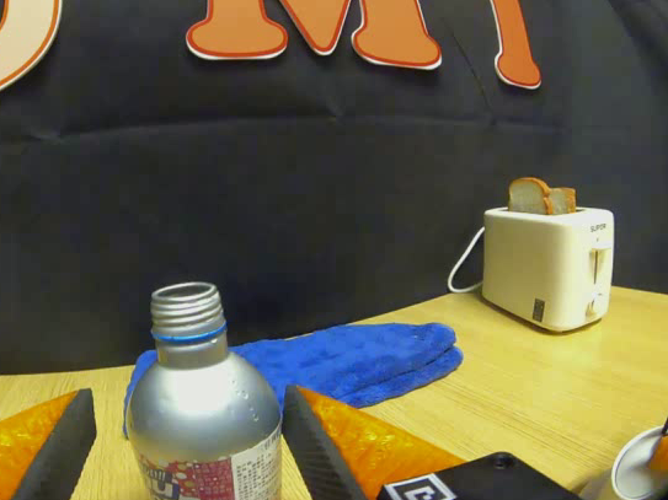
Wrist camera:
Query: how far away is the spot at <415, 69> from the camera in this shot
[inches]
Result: Approximately 19.9 inches.
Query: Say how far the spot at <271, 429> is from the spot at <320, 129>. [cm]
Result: The distance is about 40.3 centimeters.
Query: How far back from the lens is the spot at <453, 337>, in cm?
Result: Around 41.4 centimeters.
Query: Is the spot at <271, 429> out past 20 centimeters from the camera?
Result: no
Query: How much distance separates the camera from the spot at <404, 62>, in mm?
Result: The depth is 489 millimeters.
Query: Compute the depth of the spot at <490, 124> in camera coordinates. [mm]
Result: Its depth is about 591 millimeters.
